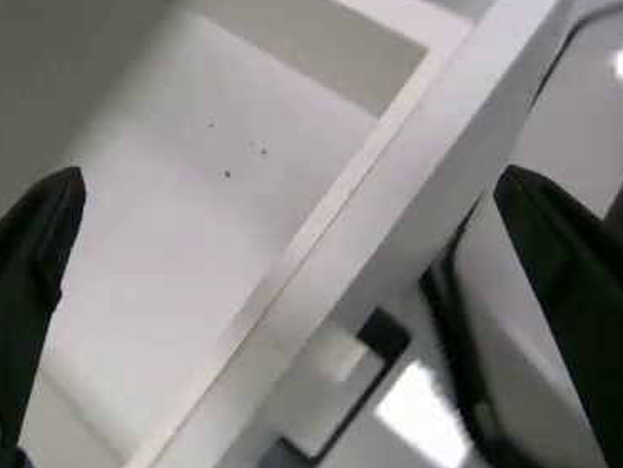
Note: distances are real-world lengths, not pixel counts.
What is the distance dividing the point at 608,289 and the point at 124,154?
1.205ft

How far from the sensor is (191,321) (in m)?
0.371

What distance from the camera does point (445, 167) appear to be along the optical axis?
208mm

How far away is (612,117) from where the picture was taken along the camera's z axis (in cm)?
46.7

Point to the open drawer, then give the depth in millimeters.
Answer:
[141, 214], 391 millimeters

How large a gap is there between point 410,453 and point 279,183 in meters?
0.264

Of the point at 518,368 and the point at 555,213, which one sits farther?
the point at 518,368

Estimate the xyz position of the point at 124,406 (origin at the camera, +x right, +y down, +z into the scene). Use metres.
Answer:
(-0.131, 0.120, 0.370)

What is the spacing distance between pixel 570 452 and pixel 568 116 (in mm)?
265

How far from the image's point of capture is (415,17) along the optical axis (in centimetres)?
22.7

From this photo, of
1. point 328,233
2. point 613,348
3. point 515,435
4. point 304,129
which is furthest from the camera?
point 515,435

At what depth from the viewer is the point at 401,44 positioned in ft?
0.774

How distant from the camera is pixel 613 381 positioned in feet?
0.315

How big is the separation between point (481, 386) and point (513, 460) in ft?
0.190

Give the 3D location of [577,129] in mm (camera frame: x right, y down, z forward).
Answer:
(216, -86, 470)

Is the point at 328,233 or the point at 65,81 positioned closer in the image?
the point at 328,233

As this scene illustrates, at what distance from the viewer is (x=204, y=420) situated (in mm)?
190

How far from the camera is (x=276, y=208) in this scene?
1.217 feet
